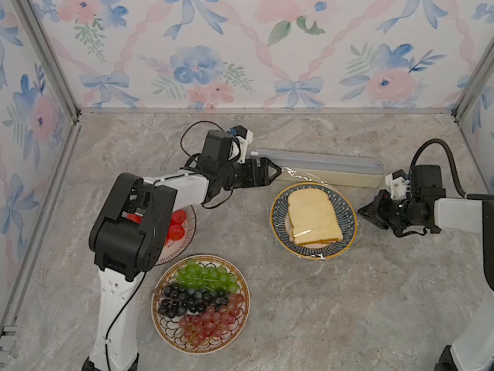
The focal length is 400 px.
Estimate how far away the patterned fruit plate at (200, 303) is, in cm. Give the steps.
Physical size ≈ 20.1 cm
Edges: (200, 253), (200, 353)
Size in the image = 353 - 253 = 100 px
Depth = focal length × physical size / size in the image = 400 × 20.1 / 100 = 80.4 cm
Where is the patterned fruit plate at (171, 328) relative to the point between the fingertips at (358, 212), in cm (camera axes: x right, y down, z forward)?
-43.6, 21.0, -18.5
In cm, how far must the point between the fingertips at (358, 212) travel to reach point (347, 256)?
12.4
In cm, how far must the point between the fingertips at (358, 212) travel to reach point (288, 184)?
18.8
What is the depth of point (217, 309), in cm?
83.4
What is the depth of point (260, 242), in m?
0.96
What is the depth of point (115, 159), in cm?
112.5
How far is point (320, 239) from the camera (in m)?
0.93
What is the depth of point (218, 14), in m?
1.03
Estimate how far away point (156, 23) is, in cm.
104.6
